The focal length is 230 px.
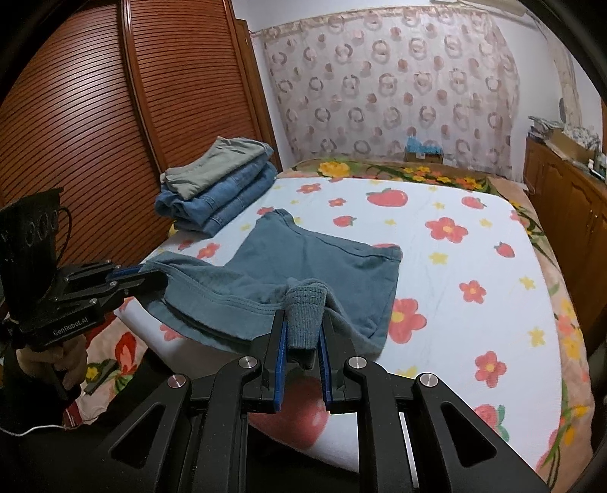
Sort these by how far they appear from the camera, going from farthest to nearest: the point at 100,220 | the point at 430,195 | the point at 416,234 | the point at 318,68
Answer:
the point at 318,68 → the point at 100,220 → the point at 430,195 → the point at 416,234

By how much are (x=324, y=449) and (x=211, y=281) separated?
0.175m

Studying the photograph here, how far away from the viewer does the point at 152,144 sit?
0.708 meters

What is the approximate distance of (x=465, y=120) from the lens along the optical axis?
52.57 inches

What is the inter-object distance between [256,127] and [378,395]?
1.464 metres

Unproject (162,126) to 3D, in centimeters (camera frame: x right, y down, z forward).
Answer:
(-55.2, -54.6, 73.2)

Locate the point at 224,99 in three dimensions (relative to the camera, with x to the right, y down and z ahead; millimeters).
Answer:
(-391, -831, 978)

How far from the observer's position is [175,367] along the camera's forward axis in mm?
248

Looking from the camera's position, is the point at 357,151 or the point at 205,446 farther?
the point at 357,151

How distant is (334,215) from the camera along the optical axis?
1.384 ft

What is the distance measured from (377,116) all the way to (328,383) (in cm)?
216.3

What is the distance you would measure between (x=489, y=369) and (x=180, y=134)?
1158mm

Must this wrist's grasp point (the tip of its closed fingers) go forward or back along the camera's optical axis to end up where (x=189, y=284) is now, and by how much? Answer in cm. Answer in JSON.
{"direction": "forward", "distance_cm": 4.8}

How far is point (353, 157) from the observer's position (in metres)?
2.050

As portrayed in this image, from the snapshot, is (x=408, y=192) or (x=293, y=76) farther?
(x=293, y=76)

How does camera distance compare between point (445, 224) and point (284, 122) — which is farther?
point (284, 122)

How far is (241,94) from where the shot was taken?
1070mm

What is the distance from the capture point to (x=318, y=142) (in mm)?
2101

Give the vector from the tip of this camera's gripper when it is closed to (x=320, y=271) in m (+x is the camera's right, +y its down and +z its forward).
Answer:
(0.025, -0.024, 0.182)

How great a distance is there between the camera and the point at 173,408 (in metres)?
0.054

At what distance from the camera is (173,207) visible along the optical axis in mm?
403

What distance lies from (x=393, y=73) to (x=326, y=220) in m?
1.878

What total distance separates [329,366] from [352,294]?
20.6 cm

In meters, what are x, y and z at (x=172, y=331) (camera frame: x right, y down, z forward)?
(-0.170, 0.092, 0.278)

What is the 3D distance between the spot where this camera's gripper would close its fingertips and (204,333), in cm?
7.8

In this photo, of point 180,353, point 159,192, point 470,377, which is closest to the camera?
point 470,377

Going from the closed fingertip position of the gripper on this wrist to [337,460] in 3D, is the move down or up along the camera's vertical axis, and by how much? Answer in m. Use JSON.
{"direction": "down", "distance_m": 0.131}
